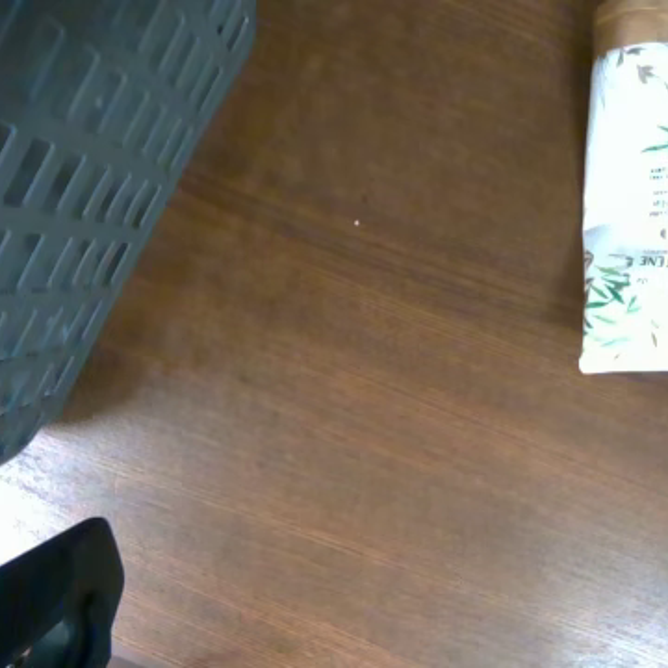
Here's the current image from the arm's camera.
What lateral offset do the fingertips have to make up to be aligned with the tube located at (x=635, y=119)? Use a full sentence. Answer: The arm's lateral step to align the jaws with the tube located at (x=635, y=119) is 4.6 in to the right.
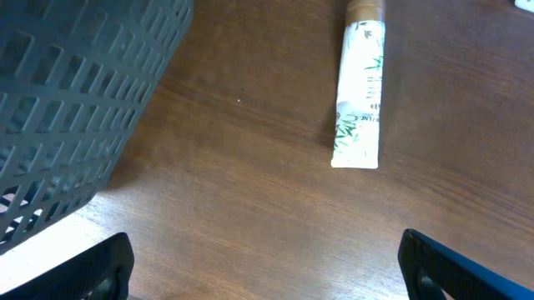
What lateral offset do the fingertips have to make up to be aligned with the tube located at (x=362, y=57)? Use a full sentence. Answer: The arm's lateral step to align the jaws with the tube located at (x=362, y=57) is 4.5 in to the right.
